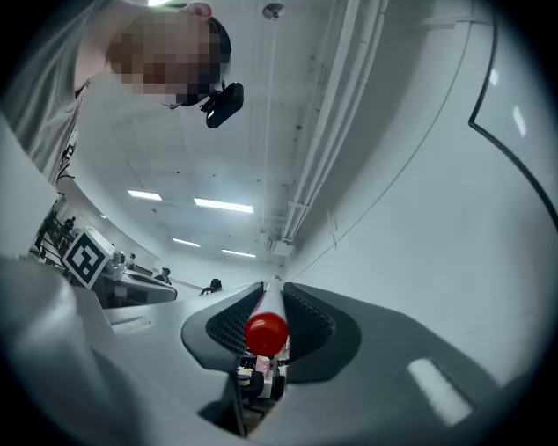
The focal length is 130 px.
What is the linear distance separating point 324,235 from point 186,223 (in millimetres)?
4453

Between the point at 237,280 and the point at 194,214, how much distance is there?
283.8 cm

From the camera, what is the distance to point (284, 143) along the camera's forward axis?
6.906ft

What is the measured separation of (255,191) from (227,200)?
32.81 inches

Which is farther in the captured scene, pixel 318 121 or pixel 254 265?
pixel 254 265

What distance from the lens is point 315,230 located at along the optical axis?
249.3 cm

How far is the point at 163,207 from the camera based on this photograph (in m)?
3.584

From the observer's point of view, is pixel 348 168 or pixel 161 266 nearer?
pixel 348 168

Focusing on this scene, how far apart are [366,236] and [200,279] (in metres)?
5.507

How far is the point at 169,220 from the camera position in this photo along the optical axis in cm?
409.8

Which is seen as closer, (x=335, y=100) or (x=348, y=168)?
(x=335, y=100)

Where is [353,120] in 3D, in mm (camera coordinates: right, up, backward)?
(994, 1351, -1381)

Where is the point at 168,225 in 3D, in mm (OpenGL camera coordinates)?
(-4332, -125, -4369)

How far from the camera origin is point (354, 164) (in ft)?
4.600

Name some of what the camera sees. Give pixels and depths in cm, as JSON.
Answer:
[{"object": "marker", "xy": [267, 332], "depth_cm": 5.3}]

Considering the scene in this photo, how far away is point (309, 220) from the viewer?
294.1cm

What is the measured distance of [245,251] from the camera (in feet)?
16.898

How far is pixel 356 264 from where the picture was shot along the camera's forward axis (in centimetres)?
119.8
